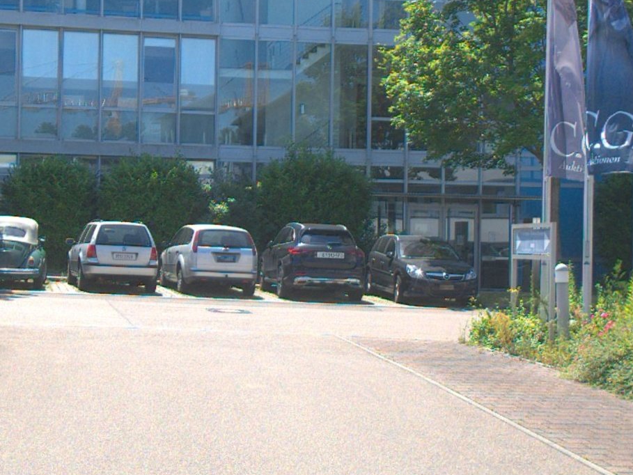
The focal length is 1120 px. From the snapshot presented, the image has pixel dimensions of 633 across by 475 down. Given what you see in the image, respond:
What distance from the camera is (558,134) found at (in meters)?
16.6

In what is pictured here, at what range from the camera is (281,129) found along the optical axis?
36.9 metres

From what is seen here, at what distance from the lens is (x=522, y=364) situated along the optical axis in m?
13.7

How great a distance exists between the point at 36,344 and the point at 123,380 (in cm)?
313

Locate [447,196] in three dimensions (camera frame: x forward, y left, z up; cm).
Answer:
(3434, -391, 119)

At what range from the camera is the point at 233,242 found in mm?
24964

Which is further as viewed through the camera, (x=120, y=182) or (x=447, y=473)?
(x=120, y=182)

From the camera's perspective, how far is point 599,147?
48.5ft

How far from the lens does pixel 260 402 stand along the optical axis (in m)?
9.88

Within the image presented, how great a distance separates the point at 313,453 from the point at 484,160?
23.6 m

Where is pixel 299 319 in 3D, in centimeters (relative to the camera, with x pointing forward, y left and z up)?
(1994, 30, -138)

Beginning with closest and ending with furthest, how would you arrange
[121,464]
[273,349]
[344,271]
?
1. [121,464]
2. [273,349]
3. [344,271]

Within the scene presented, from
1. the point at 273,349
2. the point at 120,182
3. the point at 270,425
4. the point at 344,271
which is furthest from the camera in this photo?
the point at 120,182

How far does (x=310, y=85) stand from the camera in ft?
121

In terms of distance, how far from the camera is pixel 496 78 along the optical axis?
1046 inches

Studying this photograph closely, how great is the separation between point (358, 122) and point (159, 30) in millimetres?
9241

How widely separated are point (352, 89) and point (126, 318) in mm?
23625

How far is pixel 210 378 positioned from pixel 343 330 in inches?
286

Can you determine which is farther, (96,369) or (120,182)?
(120,182)

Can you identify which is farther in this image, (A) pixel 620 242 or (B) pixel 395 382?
(A) pixel 620 242

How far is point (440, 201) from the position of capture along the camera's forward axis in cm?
4064

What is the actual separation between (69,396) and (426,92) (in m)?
21.6

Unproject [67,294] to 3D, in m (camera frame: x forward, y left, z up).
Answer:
(22.53, 5.04, -1.10)
